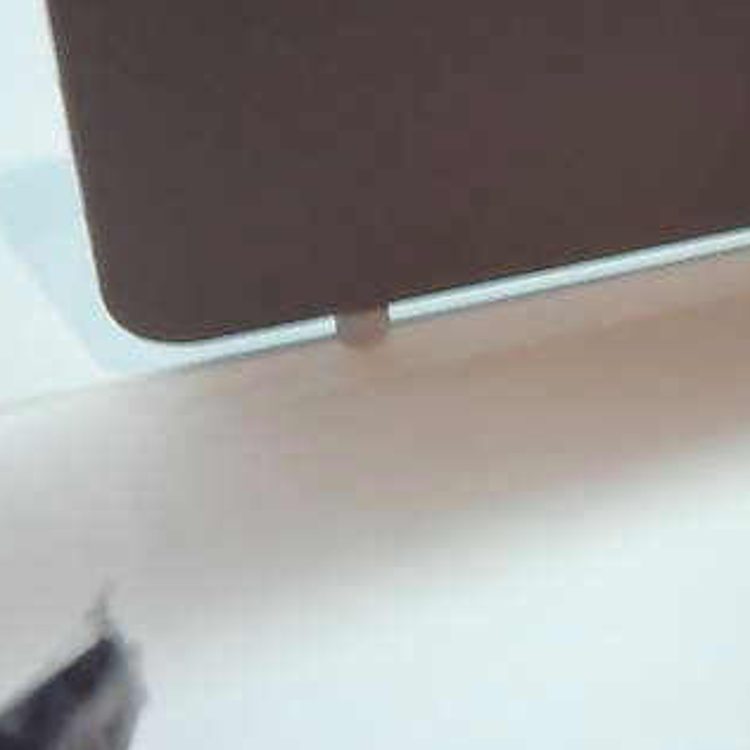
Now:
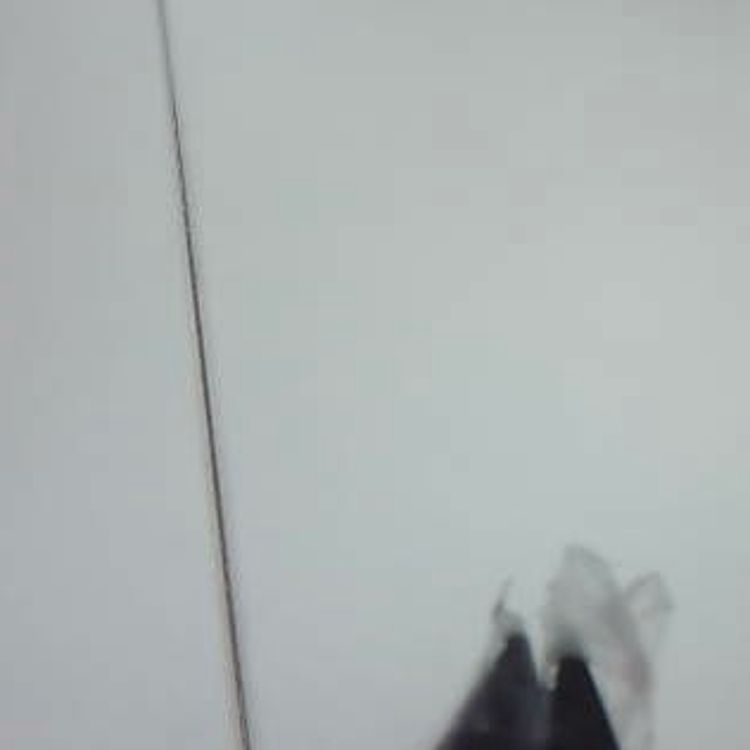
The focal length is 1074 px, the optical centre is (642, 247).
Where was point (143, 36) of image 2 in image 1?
out of view
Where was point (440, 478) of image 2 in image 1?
out of view
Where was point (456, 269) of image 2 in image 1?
out of view
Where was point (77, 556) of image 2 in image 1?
out of view
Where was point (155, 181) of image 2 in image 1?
out of view
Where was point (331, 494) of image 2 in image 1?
out of view
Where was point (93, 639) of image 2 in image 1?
out of view
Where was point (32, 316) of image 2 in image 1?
out of view
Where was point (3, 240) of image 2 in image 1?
out of view
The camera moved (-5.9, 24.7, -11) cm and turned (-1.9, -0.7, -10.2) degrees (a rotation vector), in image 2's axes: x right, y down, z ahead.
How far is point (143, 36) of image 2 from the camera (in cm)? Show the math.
Same point in image 1: out of view, so can't triangulate
Depth by eye ≈ 34.5 cm
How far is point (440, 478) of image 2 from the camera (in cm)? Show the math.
Same point in image 1: out of view, so can't triangulate
Depth by eye ≈ 24.5 cm
